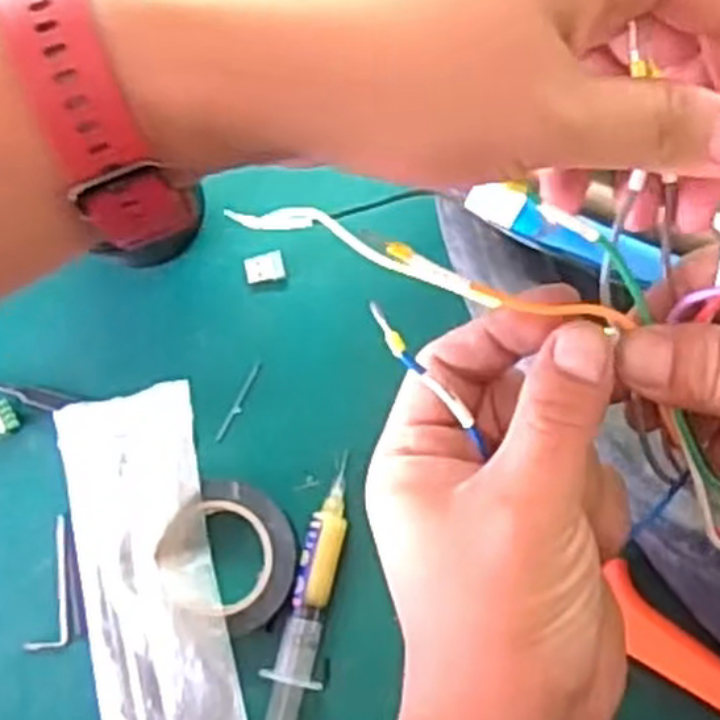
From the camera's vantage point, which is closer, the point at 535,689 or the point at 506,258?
the point at 535,689

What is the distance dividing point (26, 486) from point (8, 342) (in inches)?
2.96

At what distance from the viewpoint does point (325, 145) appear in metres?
0.229

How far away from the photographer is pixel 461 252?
0.430m

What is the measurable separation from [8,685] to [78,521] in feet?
0.274

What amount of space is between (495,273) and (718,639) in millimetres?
182

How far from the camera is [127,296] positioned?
53.2cm

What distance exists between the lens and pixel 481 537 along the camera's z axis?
0.872ft

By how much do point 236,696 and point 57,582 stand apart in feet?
0.353

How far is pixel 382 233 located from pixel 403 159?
0.212 metres

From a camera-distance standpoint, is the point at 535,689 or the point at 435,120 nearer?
the point at 435,120

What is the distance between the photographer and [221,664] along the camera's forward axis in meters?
0.460

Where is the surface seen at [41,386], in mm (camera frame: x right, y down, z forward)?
(-159, 13, 516)

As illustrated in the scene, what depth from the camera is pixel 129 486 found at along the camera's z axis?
0.480m

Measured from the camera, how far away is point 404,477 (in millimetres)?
292

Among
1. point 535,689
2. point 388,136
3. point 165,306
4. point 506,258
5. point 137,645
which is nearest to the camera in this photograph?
point 388,136

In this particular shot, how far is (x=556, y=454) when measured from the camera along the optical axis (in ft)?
0.882

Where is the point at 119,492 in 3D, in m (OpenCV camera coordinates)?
(-0.113, 0.063, 0.482)

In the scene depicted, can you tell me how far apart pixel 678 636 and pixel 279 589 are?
179 millimetres

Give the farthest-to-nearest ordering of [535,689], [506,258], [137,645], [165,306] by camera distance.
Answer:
[165,306] > [137,645] > [506,258] > [535,689]

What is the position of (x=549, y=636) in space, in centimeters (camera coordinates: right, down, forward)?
(5.0, 7.2, 26.6)

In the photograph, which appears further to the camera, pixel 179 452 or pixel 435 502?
pixel 179 452

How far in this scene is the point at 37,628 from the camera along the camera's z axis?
1.612 feet
